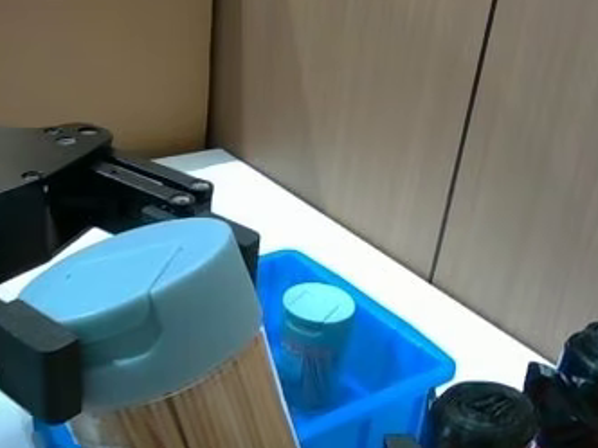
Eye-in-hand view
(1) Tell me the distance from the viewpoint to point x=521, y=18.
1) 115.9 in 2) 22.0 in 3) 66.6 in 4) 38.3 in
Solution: 2)
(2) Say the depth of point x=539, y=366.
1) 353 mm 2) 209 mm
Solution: 1)
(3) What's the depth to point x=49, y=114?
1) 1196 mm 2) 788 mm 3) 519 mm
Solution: 2)
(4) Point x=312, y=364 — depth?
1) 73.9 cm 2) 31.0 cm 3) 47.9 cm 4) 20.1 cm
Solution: 3)
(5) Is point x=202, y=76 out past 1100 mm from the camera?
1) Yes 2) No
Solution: 2)
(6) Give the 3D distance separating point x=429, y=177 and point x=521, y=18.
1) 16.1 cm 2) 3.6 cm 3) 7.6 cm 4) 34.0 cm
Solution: 1)
